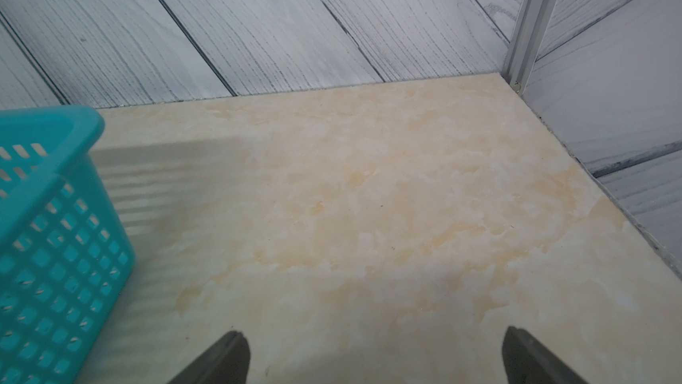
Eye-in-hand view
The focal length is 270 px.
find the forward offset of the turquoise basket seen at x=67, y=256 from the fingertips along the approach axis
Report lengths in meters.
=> 0.052 m
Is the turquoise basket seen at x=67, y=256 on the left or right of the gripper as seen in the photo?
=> left
